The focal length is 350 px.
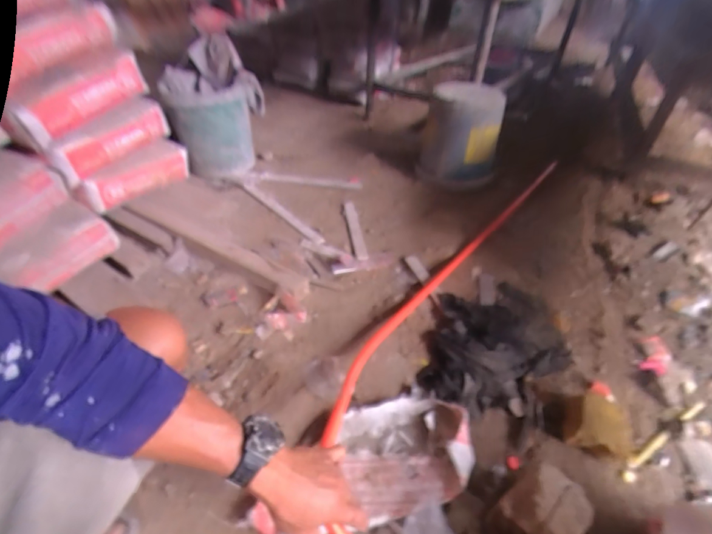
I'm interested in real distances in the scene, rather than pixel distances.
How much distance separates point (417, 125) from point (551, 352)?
152.2cm

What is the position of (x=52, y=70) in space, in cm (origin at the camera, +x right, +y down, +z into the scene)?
(-73.4, -47.7, 84.4)

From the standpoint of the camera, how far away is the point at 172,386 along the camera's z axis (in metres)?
0.37

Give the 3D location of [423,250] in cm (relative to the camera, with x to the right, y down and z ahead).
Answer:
(22.9, -5.7, 118.1)

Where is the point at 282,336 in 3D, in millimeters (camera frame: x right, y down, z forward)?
(-189, 179, 899)

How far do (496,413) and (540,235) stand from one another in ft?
2.39

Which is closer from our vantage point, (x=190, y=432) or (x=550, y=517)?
(x=190, y=432)

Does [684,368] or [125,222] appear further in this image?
[125,222]

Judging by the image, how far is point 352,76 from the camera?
83.84 inches

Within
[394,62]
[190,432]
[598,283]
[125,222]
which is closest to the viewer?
[190,432]

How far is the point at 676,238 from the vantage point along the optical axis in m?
1.18

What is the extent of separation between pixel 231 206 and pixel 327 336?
2.492ft

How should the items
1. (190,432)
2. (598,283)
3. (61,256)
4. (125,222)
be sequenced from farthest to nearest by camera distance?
(125,222), (598,283), (61,256), (190,432)

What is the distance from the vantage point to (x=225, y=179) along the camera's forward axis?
4.743ft

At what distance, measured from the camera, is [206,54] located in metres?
1.26

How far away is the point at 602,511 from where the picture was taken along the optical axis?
0.61 metres

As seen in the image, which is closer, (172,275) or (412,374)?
(412,374)

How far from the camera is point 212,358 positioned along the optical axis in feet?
2.83

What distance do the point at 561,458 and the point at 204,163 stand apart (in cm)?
146.4

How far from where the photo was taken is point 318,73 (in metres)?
2.40

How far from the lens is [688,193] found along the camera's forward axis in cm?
128.8

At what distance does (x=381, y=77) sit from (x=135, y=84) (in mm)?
1481

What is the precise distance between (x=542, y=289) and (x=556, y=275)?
0.09 metres
